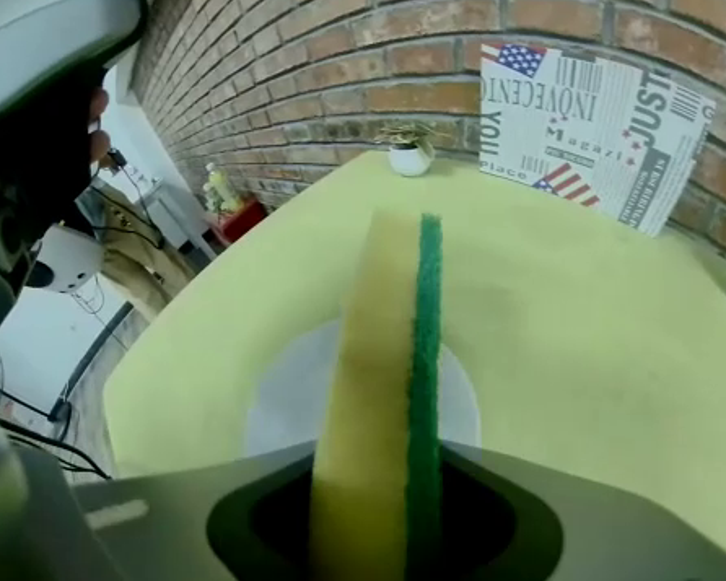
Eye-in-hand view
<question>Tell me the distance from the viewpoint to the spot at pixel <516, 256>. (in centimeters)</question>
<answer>20.8</answer>
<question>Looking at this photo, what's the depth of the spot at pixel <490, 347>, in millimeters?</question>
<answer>158</answer>
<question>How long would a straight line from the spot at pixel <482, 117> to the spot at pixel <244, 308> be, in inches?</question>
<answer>14.5</answer>
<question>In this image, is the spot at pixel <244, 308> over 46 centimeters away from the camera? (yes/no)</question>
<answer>No.</answer>
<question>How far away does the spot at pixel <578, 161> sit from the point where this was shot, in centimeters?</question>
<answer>21.2</answer>
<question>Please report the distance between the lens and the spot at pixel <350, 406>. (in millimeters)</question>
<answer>75</answer>
